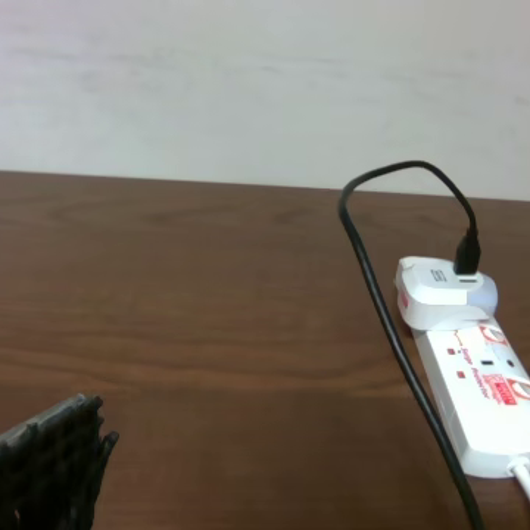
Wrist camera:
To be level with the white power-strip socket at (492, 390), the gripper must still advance 17 cm.
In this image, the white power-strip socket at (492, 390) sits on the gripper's right.
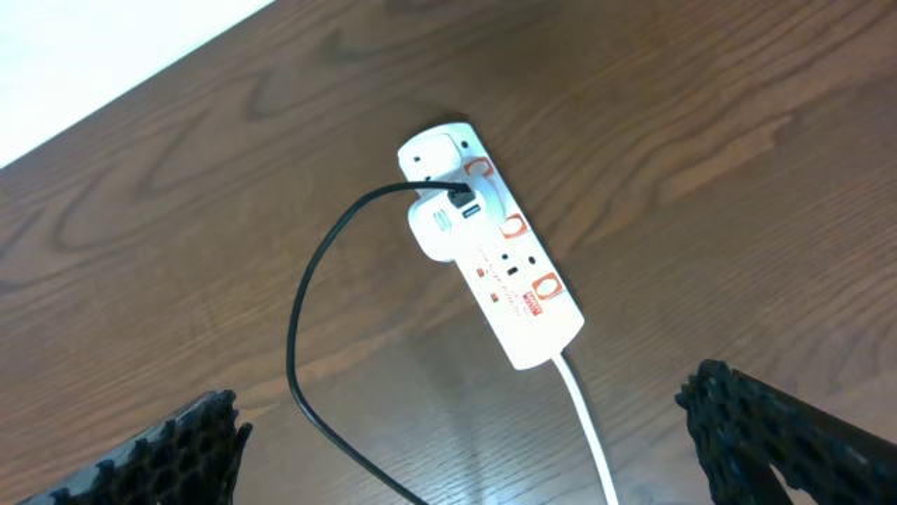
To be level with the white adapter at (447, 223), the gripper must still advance 24 cm.
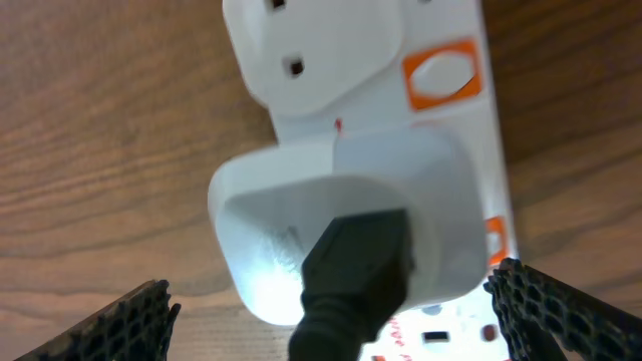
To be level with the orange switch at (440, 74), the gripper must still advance 2 cm.
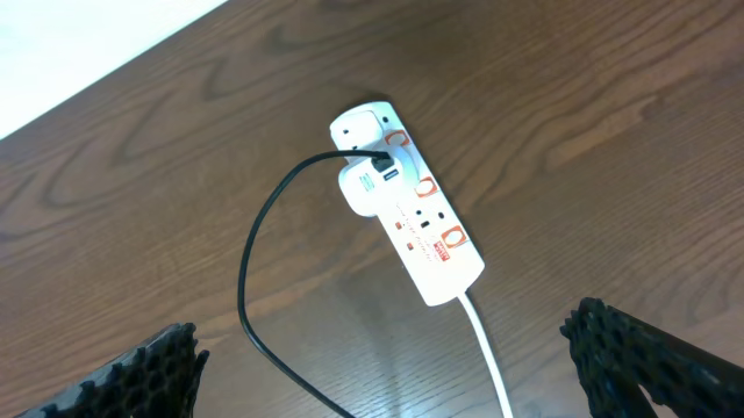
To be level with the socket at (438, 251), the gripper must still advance 23 cm.
